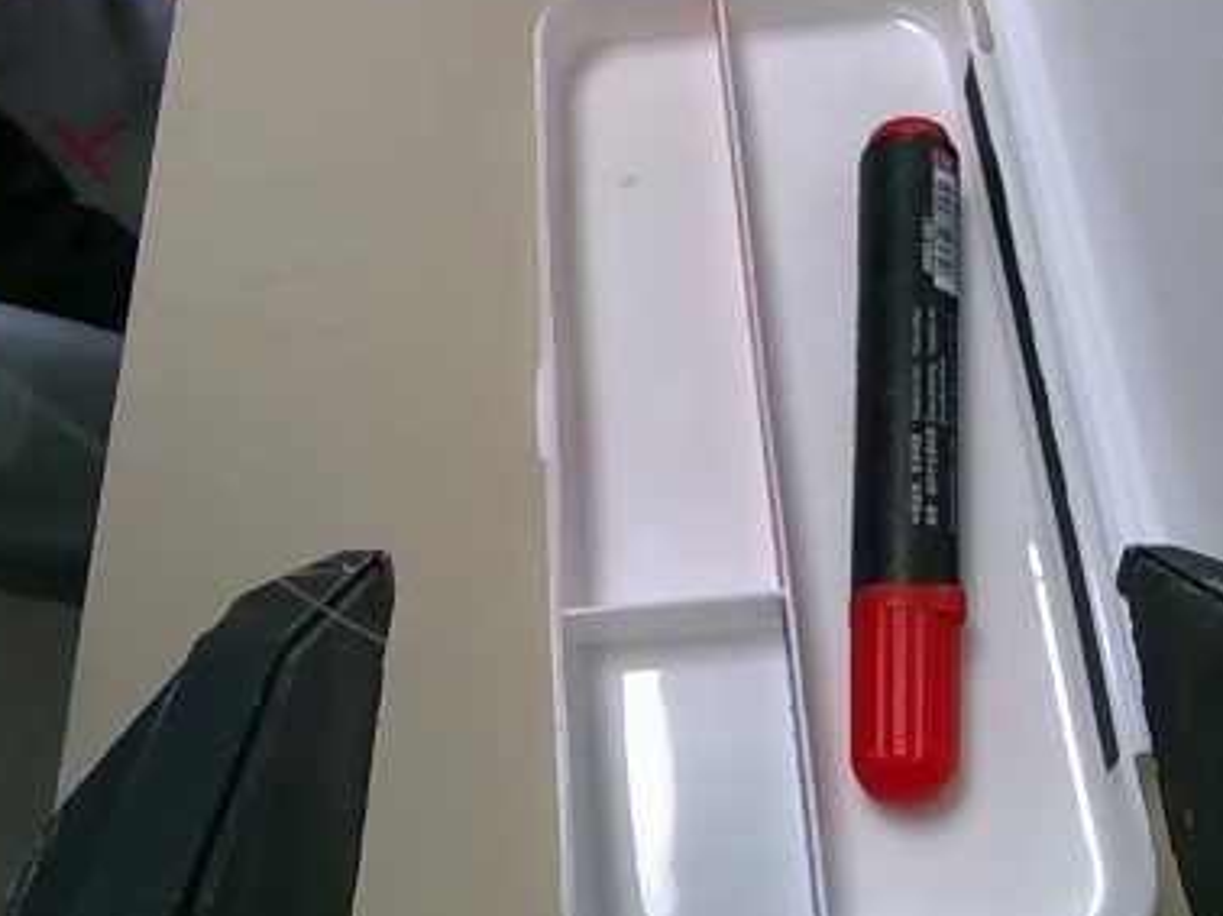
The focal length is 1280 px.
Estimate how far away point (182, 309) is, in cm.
24.6
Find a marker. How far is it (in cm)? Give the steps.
Location: (907, 451)
Edges: (855, 461), (956, 461)
Apparent size = 956 − 855 = 101 px
Actual size ≈ 1.6 cm
Distance from the camera = focal length × actual size ÷ apparent size = 1280 × 1.6 ÷ 101 = 20.3 cm
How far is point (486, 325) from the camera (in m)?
0.239
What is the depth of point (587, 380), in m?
0.228
